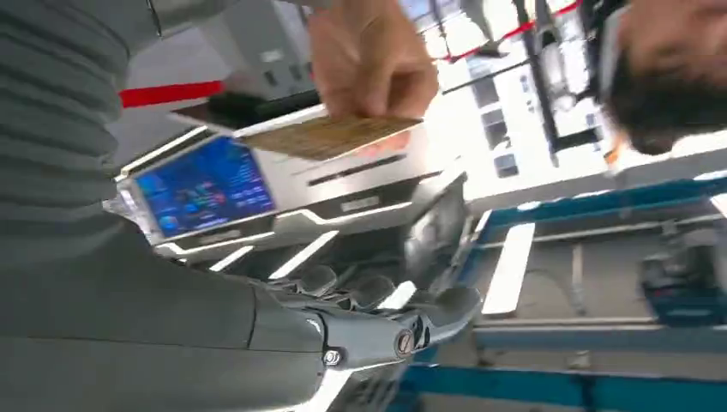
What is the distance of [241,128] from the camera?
2.856 feet
